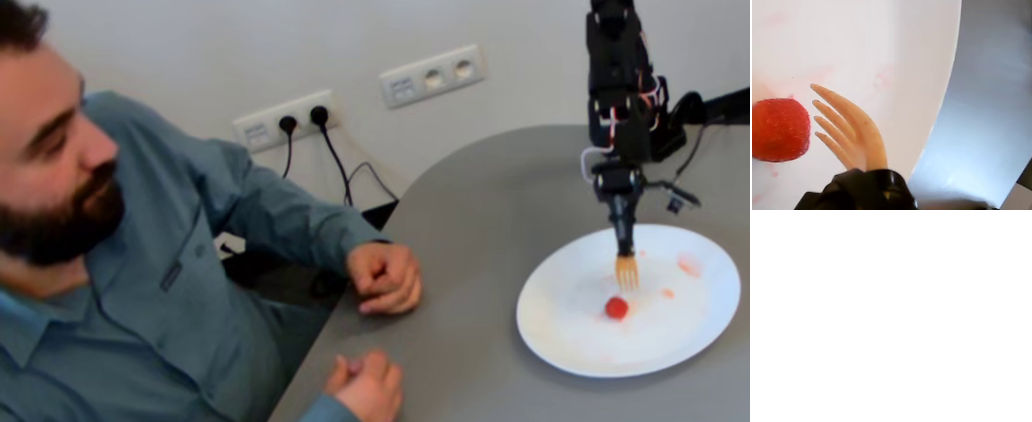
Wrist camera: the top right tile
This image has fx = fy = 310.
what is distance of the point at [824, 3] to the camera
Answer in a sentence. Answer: The point at [824, 3] appears at a camera distance of 19 cm.
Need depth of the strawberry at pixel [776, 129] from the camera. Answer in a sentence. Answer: From where the picture was taken, the strawberry at pixel [776, 129] is about 16 cm away.
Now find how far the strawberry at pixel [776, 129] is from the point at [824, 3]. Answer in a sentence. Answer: The estimated distance from the strawberry at pixel [776, 129] to the point at [824, 3] is 8 cm.
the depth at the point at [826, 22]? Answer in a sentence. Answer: The camera is separated from the point at [826, 22] by 19 cm.
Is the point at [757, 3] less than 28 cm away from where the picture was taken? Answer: yes
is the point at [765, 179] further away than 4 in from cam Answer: yes
